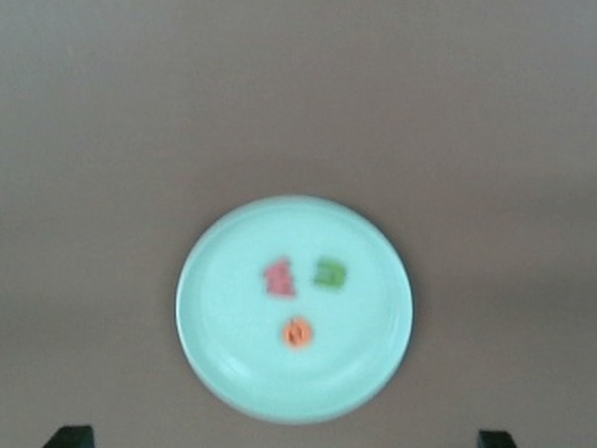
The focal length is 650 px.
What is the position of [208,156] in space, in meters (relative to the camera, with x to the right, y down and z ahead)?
(-0.074, -0.056, 0.545)

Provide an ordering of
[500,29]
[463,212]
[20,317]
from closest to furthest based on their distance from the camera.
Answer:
[500,29], [463,212], [20,317]

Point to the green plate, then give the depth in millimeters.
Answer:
(294,391), 587 millimeters

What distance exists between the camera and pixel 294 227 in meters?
0.549

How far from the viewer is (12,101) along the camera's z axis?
1.775 feet

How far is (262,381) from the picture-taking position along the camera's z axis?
1.924 feet

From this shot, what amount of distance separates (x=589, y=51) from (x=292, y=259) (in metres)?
0.299

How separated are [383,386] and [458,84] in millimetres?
274

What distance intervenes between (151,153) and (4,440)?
30.8cm

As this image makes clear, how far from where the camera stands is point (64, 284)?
1.897 ft

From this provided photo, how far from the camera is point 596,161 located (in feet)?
1.743

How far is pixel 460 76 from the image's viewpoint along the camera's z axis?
0.520 metres

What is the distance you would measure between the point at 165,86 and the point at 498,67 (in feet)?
0.893

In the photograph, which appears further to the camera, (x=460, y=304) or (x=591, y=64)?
(x=460, y=304)

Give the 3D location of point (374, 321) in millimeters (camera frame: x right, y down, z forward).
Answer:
(67, 85, 566)

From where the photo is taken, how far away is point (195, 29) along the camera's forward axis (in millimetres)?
520

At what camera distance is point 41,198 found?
56.0 centimetres

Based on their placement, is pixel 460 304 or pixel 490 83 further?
pixel 460 304
